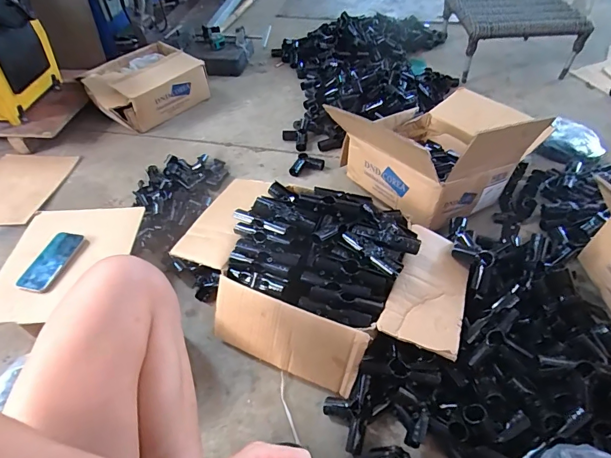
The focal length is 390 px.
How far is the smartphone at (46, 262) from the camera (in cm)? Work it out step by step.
Edges: (75, 234), (27, 291)
Physical size across the view ~ 15.7 cm
Size in pixels = sqrt((75 - 27)**2 + (291 - 234)**2) = 75 px
Distance from the camera = focal length * physical size / size in pixels = 390 * 15.7 / 75 = 81.6 cm
